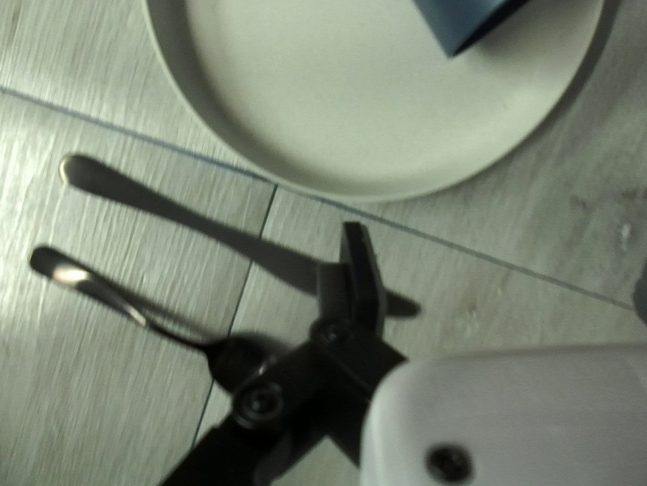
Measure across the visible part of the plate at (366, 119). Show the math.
Physical span ≈ 20.5 cm
Edges: (185, 100), (557, 100)
Span in the image = 557 - 185 = 372 px
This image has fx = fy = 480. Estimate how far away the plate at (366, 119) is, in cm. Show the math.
Depth = focal length * physical span / span in the image = 480 * 20.5 / 372 = 26.5 cm
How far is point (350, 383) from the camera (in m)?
0.098
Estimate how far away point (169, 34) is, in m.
0.274
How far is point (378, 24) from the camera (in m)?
0.280
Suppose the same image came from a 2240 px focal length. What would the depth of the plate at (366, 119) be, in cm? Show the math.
Depth = focal length * physical span / span in the image = 2240 * 20.5 / 372 = 123.4 cm
